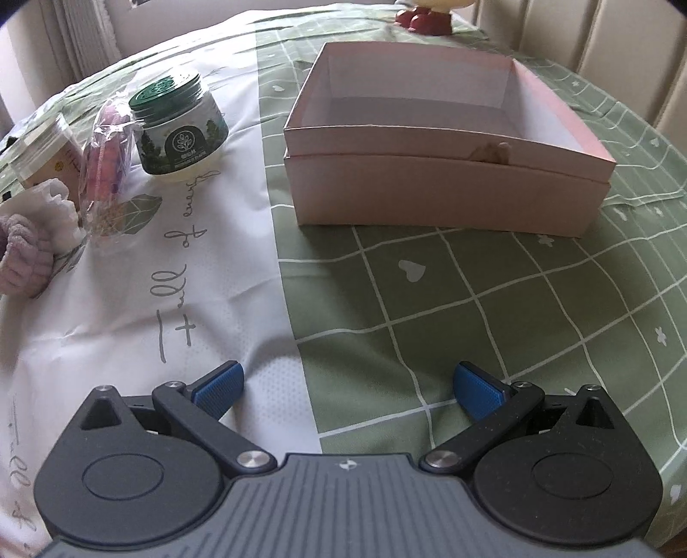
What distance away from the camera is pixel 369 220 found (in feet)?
0.63

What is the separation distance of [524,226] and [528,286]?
0.147ft

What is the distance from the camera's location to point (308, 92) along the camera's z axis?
184 mm

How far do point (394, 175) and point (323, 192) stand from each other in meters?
0.04

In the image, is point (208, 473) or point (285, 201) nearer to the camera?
point (208, 473)

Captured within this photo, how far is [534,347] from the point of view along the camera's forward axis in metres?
0.14

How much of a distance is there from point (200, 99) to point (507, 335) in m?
0.27

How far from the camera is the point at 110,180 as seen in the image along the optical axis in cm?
19.2

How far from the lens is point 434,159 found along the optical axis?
5.92 inches

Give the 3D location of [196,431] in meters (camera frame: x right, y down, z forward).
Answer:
(-0.035, 0.032, 0.063)

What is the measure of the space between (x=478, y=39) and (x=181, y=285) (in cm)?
76.6

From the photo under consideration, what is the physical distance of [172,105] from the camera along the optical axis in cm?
18.5

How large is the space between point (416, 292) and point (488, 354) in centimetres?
5.0

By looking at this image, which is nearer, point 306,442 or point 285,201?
point 306,442

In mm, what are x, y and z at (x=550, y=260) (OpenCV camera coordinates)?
(128, -20, 173)

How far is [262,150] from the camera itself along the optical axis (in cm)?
24.3

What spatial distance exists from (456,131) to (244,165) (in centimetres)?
16.7

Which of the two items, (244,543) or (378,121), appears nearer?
(244,543)

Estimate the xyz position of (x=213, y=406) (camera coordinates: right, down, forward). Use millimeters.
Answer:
(-47, 40, 100)

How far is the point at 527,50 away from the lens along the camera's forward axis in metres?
0.44

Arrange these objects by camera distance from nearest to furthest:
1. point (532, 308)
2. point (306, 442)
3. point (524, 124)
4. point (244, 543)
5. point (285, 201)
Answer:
point (244, 543), point (306, 442), point (532, 308), point (285, 201), point (524, 124)

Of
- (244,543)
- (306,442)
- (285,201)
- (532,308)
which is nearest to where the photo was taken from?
(244,543)

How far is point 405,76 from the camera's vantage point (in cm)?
26.6
